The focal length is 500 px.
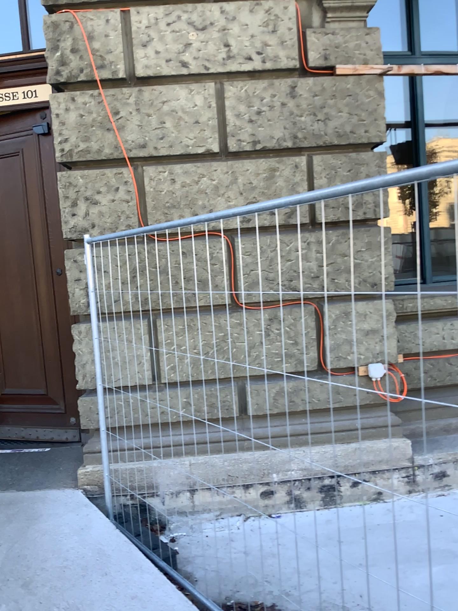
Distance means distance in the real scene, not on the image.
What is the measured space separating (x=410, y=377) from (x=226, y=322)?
5.12ft

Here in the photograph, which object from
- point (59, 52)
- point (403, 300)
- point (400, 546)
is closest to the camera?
point (400, 546)

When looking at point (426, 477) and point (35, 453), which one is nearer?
point (426, 477)

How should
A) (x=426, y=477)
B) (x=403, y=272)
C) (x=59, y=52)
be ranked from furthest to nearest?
1. (x=403, y=272)
2. (x=426, y=477)
3. (x=59, y=52)

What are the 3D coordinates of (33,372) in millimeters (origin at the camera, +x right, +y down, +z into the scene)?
(-1714, 647, 4441)

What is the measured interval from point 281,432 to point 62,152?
94.8 inches

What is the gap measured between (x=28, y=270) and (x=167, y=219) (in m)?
1.67

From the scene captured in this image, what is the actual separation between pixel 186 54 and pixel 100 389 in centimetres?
227

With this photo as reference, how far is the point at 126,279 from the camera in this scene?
2.97m

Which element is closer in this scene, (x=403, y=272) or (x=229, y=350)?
(x=229, y=350)

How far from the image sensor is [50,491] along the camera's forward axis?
3.35 m

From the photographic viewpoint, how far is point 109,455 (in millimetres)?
3514

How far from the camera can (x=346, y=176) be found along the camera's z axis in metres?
3.47

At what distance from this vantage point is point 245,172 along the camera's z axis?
11.1 feet

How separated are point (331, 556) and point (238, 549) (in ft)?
1.77

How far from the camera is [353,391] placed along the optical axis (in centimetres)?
352

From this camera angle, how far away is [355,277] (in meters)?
3.40

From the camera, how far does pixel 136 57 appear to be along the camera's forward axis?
10.9 ft

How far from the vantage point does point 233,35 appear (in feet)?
10.9

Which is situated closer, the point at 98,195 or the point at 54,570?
the point at 54,570

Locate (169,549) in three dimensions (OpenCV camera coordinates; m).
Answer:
(-0.34, 1.44, 2.91)

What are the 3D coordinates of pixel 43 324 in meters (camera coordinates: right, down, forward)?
(-1.59, 0.22, 4.34)

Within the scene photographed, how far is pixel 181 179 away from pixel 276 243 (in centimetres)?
158
